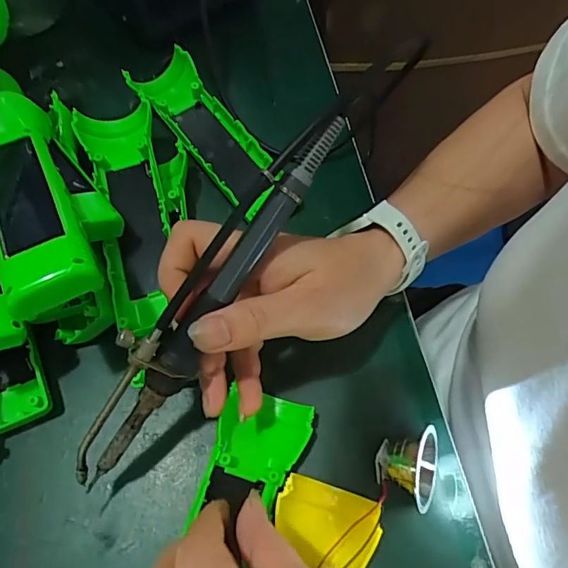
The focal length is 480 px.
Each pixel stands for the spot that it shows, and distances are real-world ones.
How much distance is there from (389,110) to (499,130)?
47.9 cm

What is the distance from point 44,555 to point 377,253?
0.790 feet

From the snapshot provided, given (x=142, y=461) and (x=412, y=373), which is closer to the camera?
(x=142, y=461)

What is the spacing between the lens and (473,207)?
1.011 ft

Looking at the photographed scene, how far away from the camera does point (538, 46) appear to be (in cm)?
74.0

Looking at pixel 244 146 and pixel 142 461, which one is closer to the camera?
pixel 142 461

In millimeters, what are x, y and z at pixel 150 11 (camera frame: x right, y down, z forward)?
(-108, -221, 386)

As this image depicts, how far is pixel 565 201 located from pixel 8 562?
1.122ft

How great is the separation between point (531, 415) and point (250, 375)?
0.136 meters

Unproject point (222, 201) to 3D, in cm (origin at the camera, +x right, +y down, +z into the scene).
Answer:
(-4.5, -6.0, 34.8)

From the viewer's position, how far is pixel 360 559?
0.232 m

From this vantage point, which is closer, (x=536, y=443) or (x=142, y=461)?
(x=536, y=443)

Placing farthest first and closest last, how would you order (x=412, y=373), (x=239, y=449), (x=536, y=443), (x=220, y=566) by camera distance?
(x=412, y=373)
(x=239, y=449)
(x=536, y=443)
(x=220, y=566)

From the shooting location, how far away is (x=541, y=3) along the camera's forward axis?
70.6cm

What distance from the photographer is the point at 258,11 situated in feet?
1.366

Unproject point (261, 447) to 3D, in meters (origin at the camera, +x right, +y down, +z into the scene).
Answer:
(-0.013, 0.093, 0.271)

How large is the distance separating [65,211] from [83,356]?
0.348 feet

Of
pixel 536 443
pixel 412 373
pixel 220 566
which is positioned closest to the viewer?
pixel 220 566

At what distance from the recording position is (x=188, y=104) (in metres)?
0.371

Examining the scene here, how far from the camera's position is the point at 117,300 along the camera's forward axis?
281mm

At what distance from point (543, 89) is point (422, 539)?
27.8 centimetres

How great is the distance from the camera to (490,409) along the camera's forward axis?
24.4 cm

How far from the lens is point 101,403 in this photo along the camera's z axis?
0.284 m
